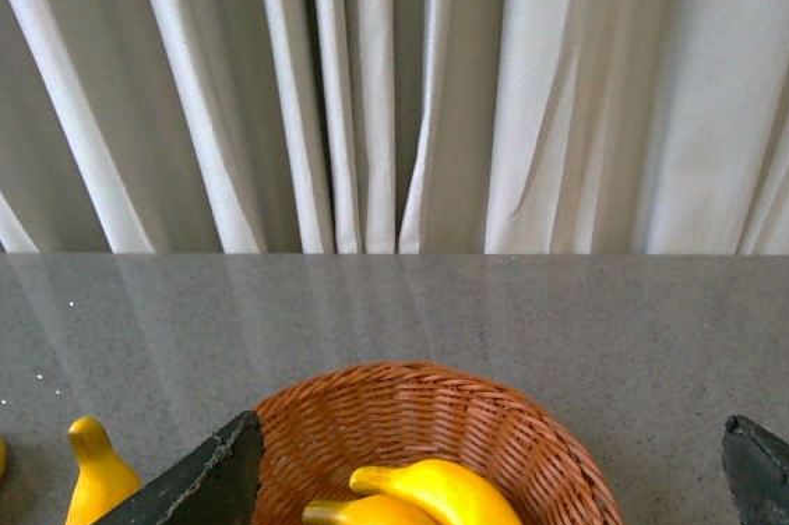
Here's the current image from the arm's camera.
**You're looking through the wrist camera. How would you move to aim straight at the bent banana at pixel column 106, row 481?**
left: 19.3cm / down: 16.3cm

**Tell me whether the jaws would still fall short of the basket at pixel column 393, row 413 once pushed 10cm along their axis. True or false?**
true

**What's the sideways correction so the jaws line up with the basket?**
left: 4.5cm

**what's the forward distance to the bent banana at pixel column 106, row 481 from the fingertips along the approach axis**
13.5cm

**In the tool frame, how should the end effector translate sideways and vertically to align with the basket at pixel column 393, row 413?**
left: 4.5cm / down: 18.3cm

